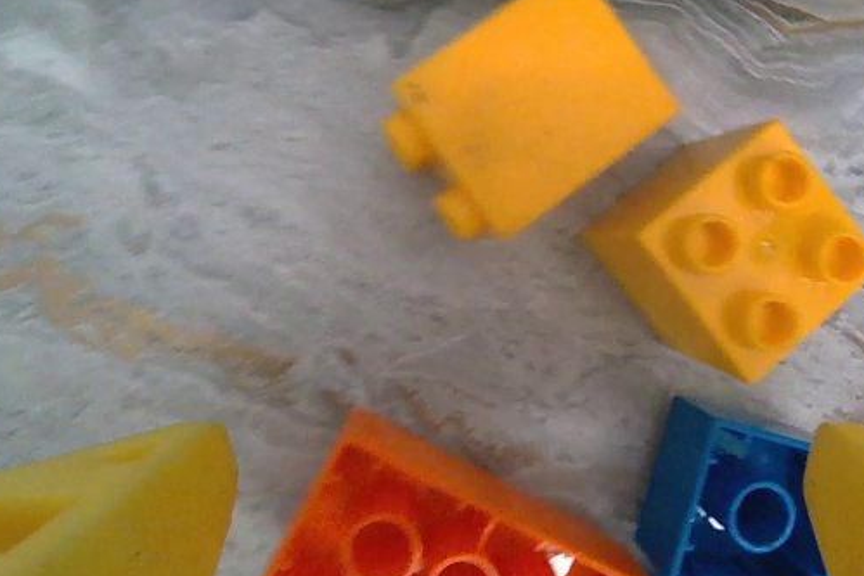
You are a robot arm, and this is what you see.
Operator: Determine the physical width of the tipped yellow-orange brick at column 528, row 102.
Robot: 4.0 cm
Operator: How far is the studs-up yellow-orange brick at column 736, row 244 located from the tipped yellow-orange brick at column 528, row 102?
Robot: 4.0 cm
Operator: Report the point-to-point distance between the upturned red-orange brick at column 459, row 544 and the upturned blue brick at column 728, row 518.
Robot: 5.0 cm
